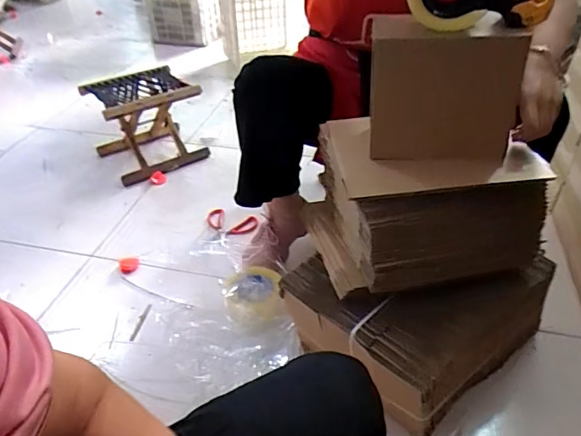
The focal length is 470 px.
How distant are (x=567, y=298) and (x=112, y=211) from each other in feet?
4.156

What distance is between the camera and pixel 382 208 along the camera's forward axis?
0.685 metres

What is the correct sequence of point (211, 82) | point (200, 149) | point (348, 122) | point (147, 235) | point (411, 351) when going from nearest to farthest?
point (411, 351) < point (348, 122) < point (147, 235) < point (200, 149) < point (211, 82)

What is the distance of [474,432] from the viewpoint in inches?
32.81

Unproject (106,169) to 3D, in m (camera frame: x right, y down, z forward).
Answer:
(-0.633, -0.165, 1.628)

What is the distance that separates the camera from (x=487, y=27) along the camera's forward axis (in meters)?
0.625

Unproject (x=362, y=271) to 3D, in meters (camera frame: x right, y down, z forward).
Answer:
(0.115, 0.086, 0.760)

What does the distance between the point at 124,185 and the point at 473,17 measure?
3.943 feet

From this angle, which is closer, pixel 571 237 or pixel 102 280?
pixel 102 280

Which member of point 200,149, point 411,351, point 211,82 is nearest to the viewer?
point 411,351

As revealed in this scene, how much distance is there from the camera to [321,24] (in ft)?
3.756

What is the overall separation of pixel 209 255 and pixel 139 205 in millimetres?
481

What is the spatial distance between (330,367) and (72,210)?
1.374m

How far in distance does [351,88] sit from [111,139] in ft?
3.200

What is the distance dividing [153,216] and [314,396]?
1.033 metres

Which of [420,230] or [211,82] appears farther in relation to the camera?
[211,82]

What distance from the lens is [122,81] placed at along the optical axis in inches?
65.35

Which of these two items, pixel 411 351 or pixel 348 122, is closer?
pixel 411 351

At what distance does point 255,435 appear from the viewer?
44.8 cm

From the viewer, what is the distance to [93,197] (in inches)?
62.19

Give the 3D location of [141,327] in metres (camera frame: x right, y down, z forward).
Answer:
(-0.327, 0.239, 1.041)

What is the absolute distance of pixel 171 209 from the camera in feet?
4.641

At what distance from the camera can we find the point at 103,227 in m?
1.482
